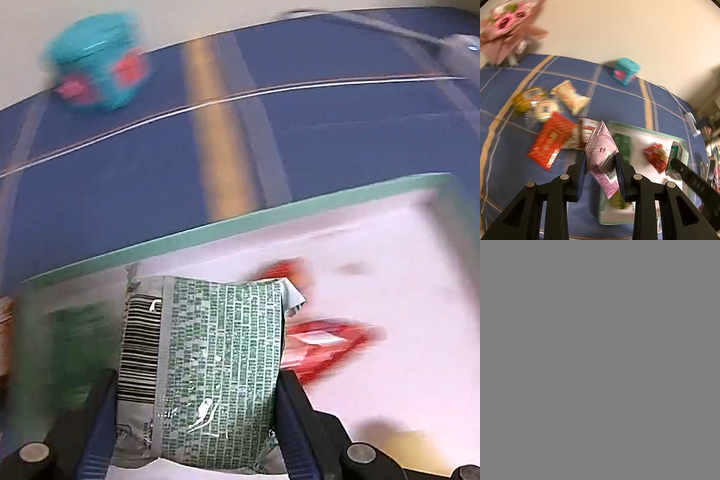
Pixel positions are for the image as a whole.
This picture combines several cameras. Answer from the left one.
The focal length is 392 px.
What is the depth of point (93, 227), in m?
0.295
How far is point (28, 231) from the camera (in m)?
0.314
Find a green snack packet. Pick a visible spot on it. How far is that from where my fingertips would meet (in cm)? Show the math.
Where the fingertips would meet: pixel (195, 382), depth ≈ 12.9 cm
Green snack packet: pixel (218, 367), depth ≈ 11.4 cm
Ahead = object depth − fingertip depth = 11.4 − 12.9 = -1.5 cm
Right of the fingertips ≈ 0.7 cm
Down from the fingertips ≈ -0.9 cm
Distance = √(ahead² + right² + down²) = √((-1.5)² + 0.7² + (-0.9)²) = 1.9 cm
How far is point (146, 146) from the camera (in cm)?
32.5
